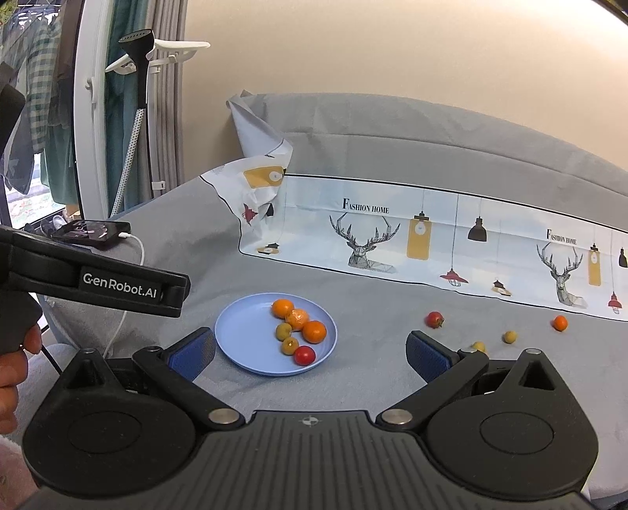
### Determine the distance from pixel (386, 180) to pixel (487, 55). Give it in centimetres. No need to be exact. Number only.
60

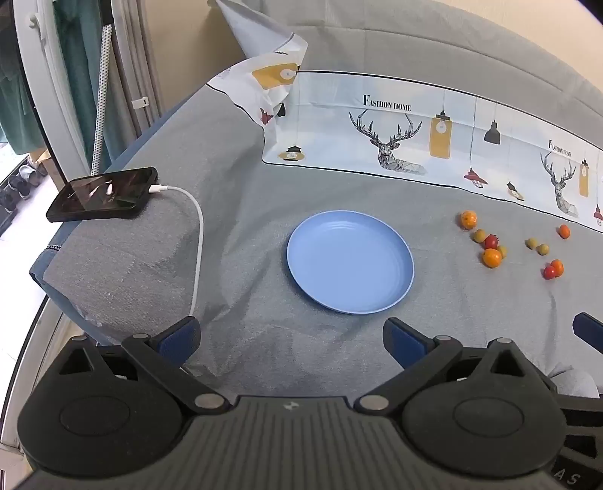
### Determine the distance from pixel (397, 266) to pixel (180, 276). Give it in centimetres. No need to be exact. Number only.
32

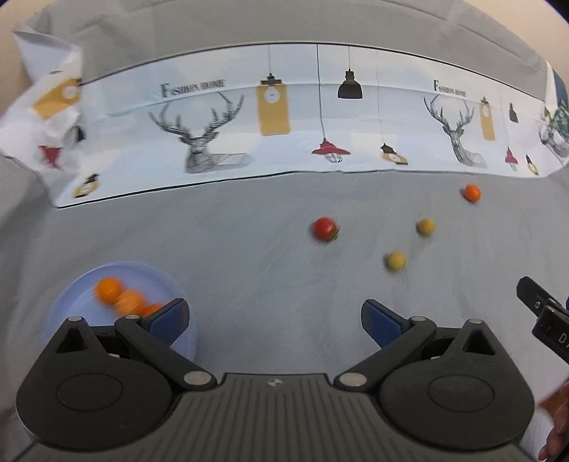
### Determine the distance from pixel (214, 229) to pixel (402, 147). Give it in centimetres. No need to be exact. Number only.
44

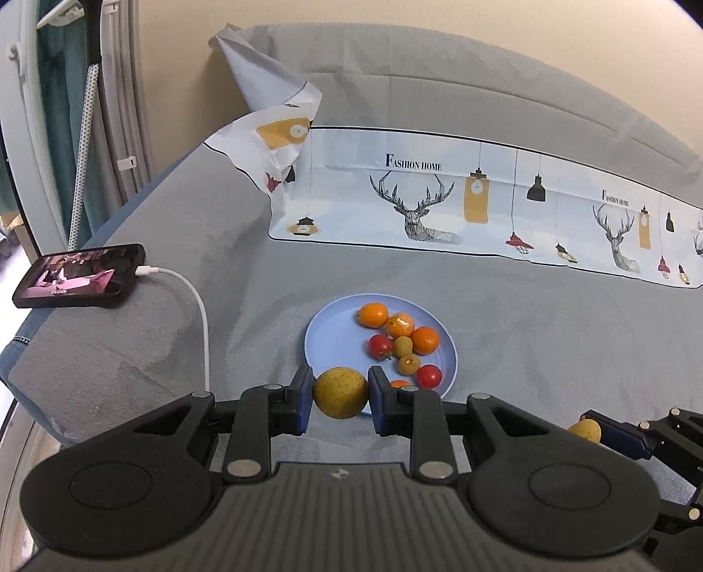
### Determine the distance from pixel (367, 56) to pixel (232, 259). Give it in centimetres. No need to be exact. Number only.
52

